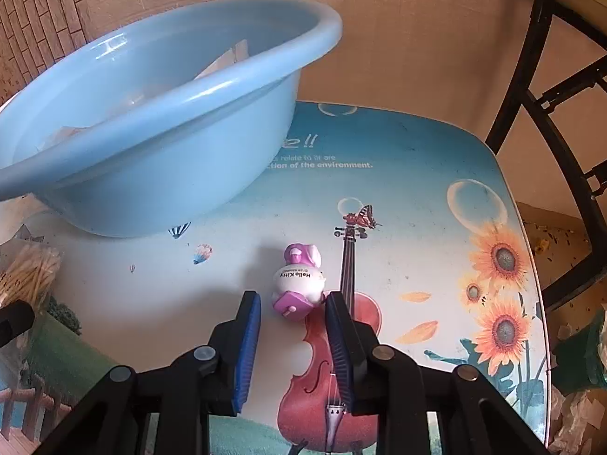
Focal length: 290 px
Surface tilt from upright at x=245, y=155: 15°
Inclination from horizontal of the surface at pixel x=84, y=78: 71°
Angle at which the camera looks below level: 54°
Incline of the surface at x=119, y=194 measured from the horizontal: 73°
